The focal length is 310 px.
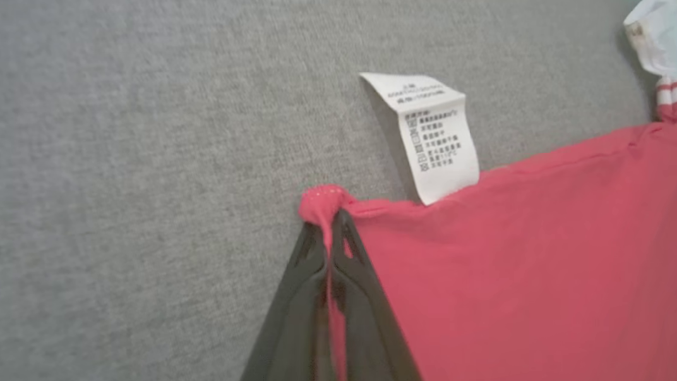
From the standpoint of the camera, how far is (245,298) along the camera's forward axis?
0.092m

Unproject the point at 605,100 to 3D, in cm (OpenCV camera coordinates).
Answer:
(16.0, -5.4, 18.3)

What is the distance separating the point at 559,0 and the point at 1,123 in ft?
0.936

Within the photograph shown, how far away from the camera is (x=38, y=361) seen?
7.2cm

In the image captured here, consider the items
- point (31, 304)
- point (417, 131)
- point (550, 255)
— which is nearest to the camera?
point (31, 304)

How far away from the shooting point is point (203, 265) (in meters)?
0.090

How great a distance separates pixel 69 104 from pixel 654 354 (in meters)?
0.259

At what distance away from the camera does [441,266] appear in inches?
4.46

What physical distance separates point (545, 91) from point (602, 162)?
4.7 centimetres

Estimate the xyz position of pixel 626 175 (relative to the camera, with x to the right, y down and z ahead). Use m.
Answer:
(0.156, -0.008, 0.166)

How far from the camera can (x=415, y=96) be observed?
0.375 feet

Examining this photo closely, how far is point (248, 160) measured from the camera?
0.333ft

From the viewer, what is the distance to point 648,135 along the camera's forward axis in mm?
184

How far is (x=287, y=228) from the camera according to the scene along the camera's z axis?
101mm

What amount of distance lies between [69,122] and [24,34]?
1.32 inches

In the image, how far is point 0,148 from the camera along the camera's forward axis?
79 millimetres

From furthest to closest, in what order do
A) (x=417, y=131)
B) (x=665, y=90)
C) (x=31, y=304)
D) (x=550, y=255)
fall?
1. (x=665, y=90)
2. (x=550, y=255)
3. (x=417, y=131)
4. (x=31, y=304)

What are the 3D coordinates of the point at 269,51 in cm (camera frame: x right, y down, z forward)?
(-2.6, -5.2, 11.4)

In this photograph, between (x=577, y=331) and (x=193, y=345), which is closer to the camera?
(x=193, y=345)

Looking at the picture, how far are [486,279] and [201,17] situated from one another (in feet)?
0.470

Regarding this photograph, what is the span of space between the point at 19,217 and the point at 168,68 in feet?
0.199

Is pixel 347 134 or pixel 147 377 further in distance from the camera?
pixel 347 134

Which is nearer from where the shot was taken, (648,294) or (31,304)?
(31,304)
